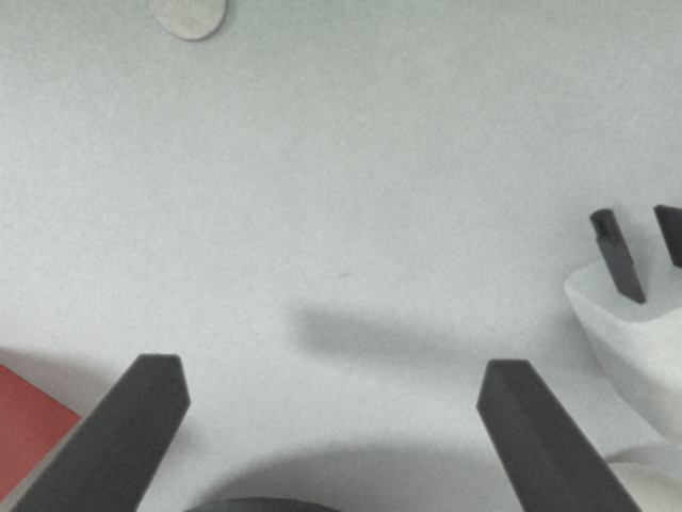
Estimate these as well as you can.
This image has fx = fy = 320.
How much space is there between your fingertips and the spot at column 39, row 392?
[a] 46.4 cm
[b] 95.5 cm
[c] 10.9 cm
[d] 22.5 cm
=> c
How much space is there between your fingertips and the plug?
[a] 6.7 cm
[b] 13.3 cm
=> a
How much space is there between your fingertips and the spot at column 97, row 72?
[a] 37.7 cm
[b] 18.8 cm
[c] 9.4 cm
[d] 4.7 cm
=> c
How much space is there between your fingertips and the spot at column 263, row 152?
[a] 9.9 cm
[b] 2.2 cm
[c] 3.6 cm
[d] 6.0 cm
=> d
